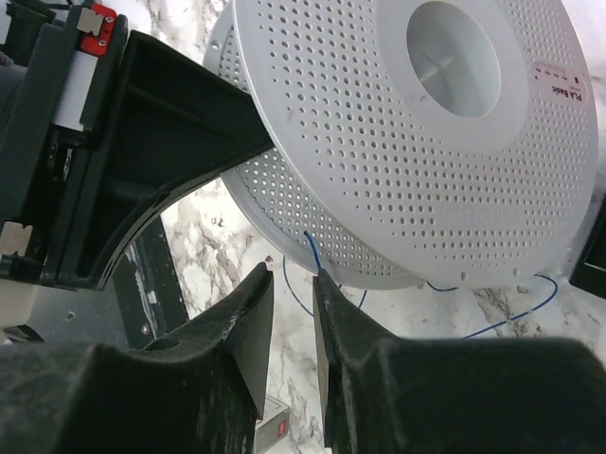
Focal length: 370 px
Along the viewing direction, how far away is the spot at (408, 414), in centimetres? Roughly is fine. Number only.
3
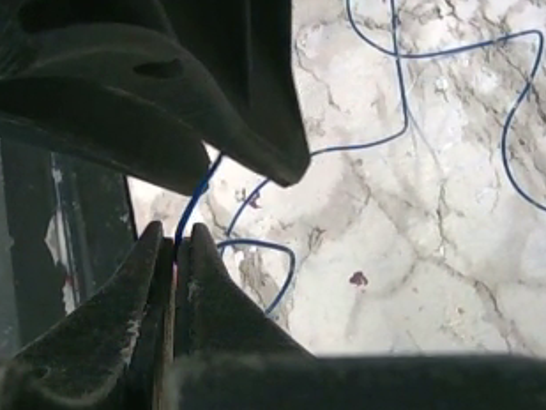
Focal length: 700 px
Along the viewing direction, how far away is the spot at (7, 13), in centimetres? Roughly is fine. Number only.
8
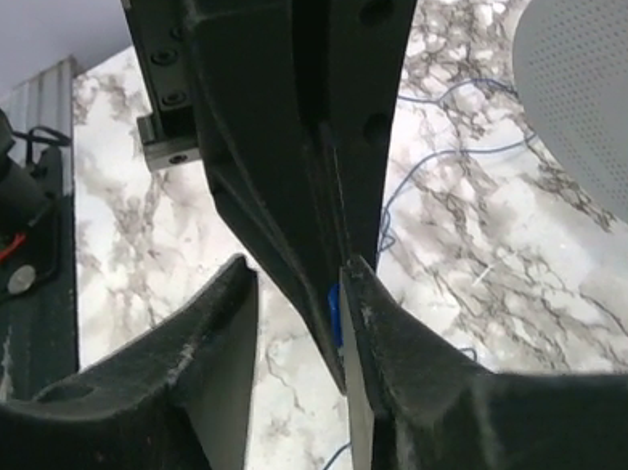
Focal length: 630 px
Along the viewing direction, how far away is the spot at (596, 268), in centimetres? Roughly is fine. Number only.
37
